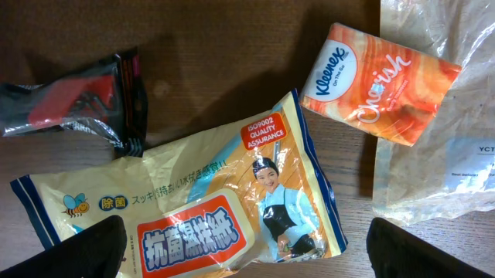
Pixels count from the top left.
### Work out how far the packet @ 377,86 is from the camera's viewpoint. Answer in a sentence.
I'd estimate 14.7 cm.

### Check the length of the packet @ 377,86. Answer in a sentence.
It comes to about 7.4 cm.

### Quick check: width of the packet @ 377,86? Tell me briefly.
5.2 cm, roughly.

